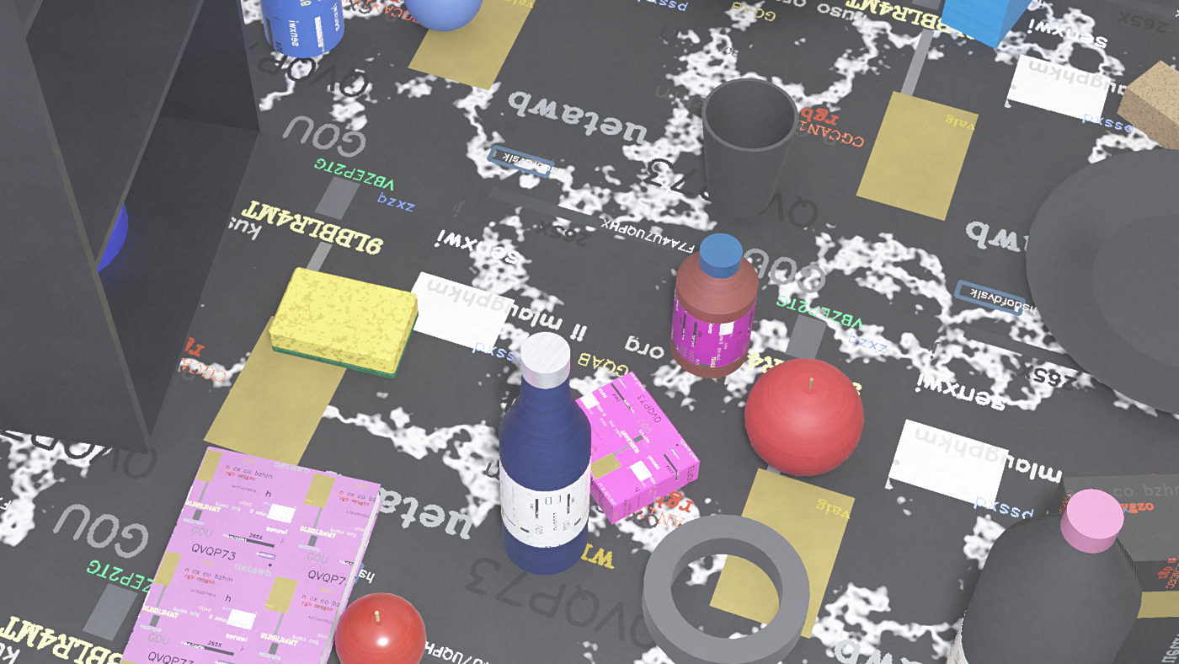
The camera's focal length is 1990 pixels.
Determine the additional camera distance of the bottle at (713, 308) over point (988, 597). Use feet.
1
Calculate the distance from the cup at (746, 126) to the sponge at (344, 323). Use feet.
1
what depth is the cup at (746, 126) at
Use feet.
5
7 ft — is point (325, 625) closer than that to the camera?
Yep.
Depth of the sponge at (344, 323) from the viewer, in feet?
5
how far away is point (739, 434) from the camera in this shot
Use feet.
5
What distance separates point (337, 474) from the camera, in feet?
5
